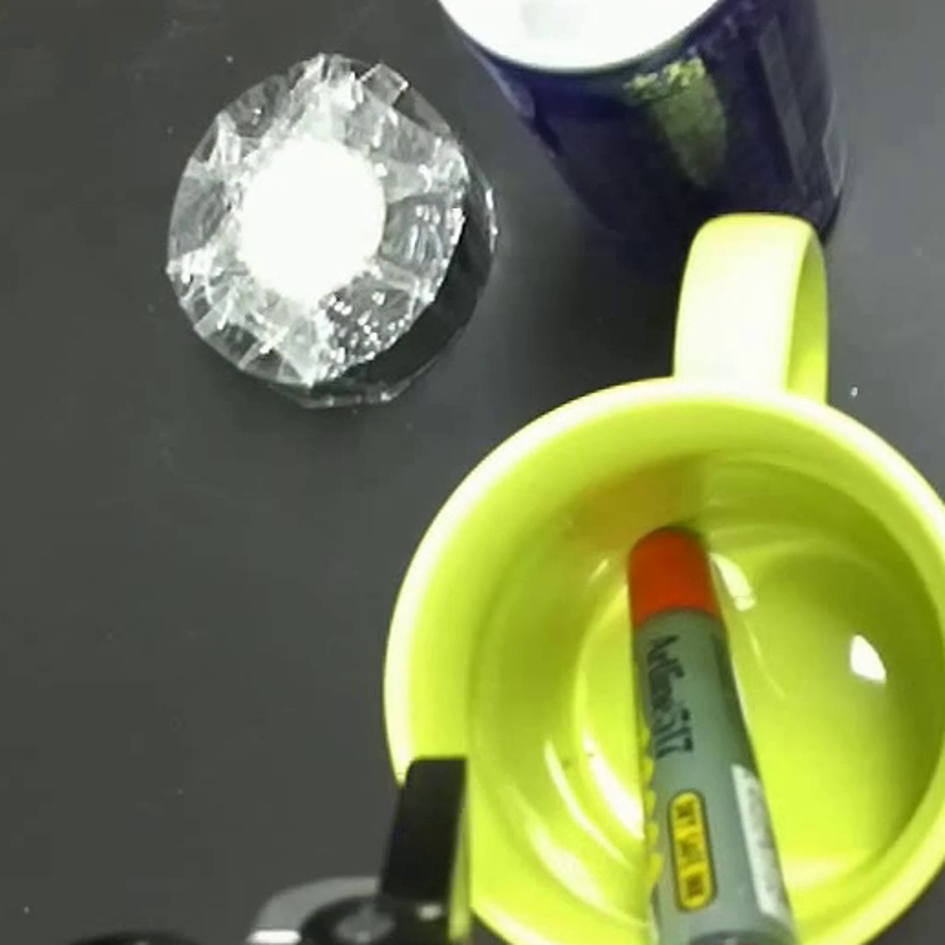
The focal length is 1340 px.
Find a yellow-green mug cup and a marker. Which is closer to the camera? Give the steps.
Yellow-green mug cup: pixel (719, 450), depth ≈ 20.7 cm
Marker: pixel (719, 892), depth ≈ 17.0 cm
Compare the depths: 17.0 < 20.7
Closer to the camera: marker
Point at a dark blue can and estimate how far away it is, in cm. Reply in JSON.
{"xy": [669, 94], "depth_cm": 19.4}
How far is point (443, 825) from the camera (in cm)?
14.0
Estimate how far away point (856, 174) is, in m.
0.280
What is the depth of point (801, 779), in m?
0.255
